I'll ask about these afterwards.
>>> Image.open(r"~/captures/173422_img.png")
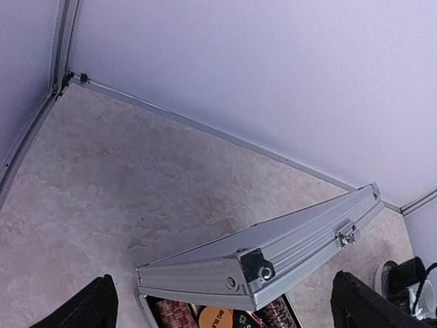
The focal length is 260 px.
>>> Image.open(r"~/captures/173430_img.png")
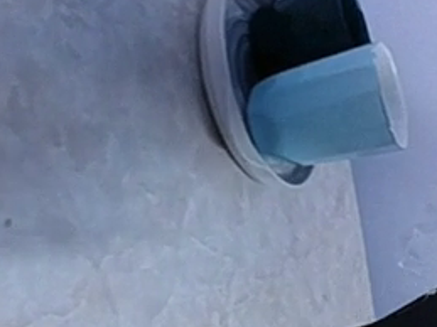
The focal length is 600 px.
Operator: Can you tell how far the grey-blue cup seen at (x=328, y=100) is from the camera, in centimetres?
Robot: 41.6
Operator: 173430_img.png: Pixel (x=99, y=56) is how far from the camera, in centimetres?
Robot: 33.2
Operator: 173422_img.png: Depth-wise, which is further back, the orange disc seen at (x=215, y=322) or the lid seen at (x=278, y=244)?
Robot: orange disc
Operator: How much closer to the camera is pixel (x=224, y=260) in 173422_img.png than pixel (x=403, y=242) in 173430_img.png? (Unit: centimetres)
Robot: 63.9
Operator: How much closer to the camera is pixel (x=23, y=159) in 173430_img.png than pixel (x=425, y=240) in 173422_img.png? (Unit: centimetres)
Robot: 47.9
